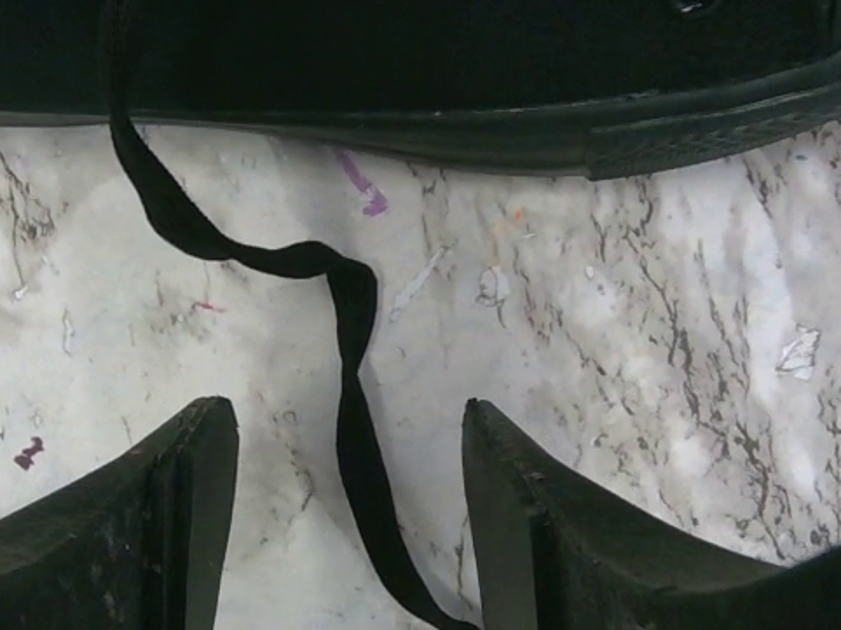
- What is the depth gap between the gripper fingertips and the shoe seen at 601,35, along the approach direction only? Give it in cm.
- I'd say 3.7 cm.
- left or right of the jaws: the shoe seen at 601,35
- Right for the shoe seen at 601,35.
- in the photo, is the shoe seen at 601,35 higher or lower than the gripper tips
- The shoe seen at 601,35 is higher in the photo.
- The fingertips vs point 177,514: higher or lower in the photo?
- In the photo, the fingertips appear higher than point 177,514.
